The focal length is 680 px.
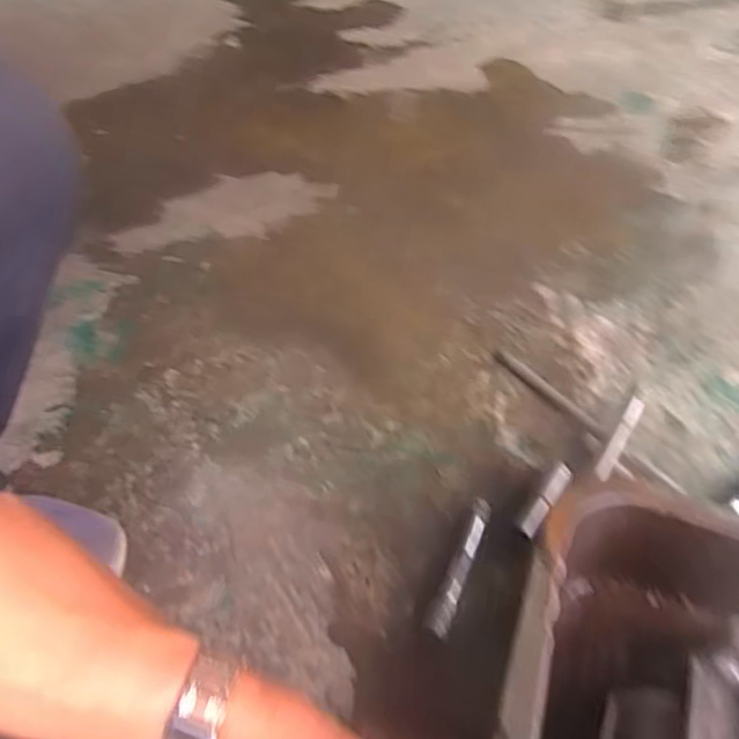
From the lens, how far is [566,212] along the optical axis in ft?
3.102

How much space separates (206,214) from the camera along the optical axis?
0.917 metres

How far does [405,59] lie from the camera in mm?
1330

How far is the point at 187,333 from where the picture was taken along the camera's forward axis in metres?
0.761

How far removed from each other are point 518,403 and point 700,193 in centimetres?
53.1

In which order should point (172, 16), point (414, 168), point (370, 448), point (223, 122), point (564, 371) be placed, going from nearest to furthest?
point (370, 448) < point (564, 371) < point (414, 168) < point (223, 122) < point (172, 16)

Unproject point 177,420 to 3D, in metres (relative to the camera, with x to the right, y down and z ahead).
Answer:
(-0.188, 0.042, 0.686)

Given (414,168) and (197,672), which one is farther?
(414,168)

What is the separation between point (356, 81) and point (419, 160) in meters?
0.348

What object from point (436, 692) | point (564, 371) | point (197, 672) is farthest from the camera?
point (564, 371)

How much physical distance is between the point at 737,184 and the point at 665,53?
0.518 m

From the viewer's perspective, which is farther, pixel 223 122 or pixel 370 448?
pixel 223 122

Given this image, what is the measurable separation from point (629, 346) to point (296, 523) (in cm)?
41.3

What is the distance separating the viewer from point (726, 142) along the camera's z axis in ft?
3.598

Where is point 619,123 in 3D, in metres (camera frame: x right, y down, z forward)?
(0.446, -0.445, 1.154)

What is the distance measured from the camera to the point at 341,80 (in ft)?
4.133

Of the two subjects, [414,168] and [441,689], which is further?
[414,168]

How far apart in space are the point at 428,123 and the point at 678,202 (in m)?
0.429

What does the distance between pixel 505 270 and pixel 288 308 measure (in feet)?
0.906

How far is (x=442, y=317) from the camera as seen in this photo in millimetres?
804

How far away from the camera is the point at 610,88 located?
123.5cm

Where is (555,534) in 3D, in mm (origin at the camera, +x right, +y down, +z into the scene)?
(130, 109, 501)

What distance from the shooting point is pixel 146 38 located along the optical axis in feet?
4.418
